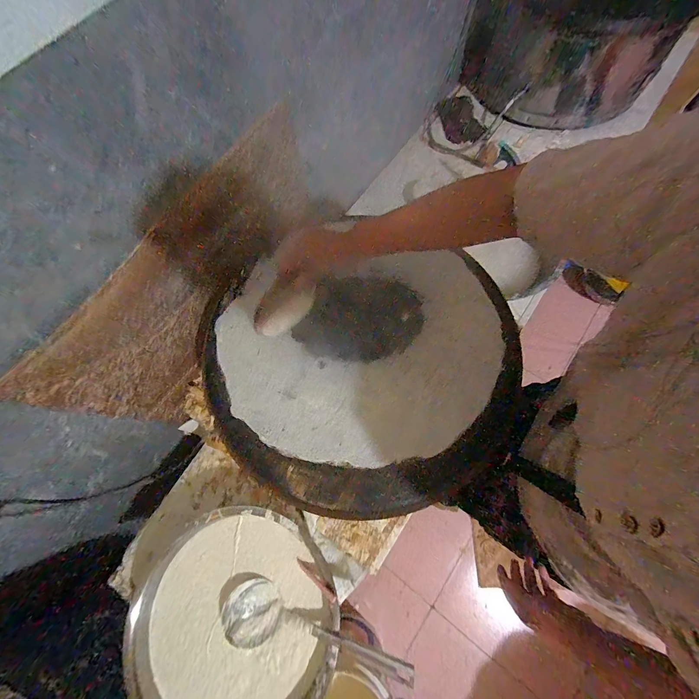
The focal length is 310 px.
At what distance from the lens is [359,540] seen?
27.62 inches

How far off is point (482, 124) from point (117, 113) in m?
1.180

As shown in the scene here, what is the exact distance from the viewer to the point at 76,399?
566 mm

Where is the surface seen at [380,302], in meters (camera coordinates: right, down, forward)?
(0.055, -0.084, 0.550)

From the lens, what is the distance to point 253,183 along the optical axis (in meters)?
0.607

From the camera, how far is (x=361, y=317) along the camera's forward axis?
54.6 centimetres

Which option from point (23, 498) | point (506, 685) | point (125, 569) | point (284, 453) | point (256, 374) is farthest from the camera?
point (506, 685)

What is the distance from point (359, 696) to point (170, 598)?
3.225ft

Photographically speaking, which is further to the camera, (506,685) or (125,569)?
(506,685)

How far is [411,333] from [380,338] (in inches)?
2.20

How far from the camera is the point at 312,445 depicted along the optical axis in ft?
1.595

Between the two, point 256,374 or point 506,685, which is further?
point 506,685

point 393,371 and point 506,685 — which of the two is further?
point 506,685

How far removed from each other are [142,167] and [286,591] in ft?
2.607

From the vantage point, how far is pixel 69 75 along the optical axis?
35.0cm

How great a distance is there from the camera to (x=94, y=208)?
16.62 inches

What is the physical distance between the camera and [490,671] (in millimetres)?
1061

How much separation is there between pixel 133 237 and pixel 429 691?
160.6 cm

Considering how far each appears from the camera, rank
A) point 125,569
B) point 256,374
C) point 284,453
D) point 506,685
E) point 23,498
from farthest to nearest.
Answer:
point 506,685, point 125,569, point 23,498, point 256,374, point 284,453

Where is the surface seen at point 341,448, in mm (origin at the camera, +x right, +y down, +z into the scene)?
(-13, 156, 483)

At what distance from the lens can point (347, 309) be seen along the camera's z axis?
54.6 centimetres

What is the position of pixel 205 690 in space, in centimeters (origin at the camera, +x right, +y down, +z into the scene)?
(-26.6, 62.8, 56.3)

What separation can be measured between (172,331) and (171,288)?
105 millimetres
